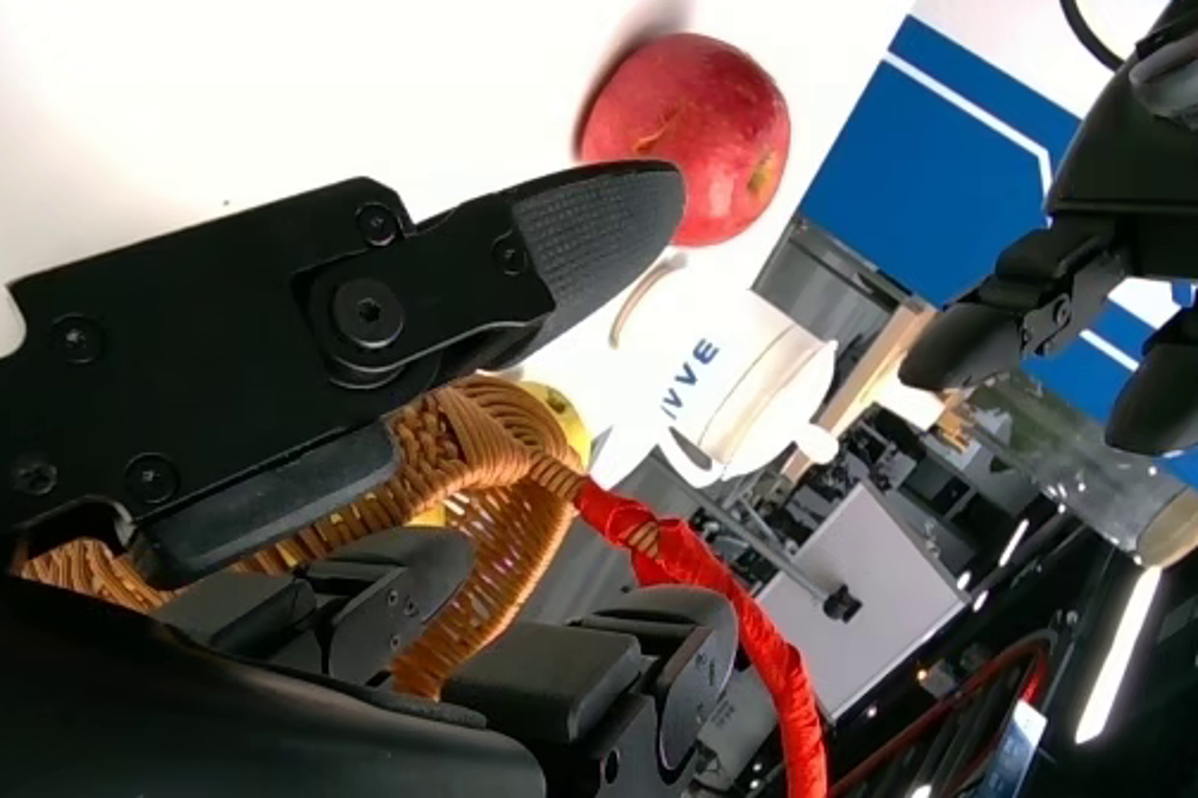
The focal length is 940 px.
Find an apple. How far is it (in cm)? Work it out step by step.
Location: (684, 132)
Opposite edges: (611, 62), (770, 202)
Size in pixels = √((770 − 611)² + (202 − 62)²) = 212 px
Real size ≈ 8.0 cm
Distance from the camera = focal length × real size / size in pixels = 940 × 8.0 / 212 = 35.5 cm
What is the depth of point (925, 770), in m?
5.072
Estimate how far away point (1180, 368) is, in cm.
25.6
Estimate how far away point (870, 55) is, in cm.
57.9
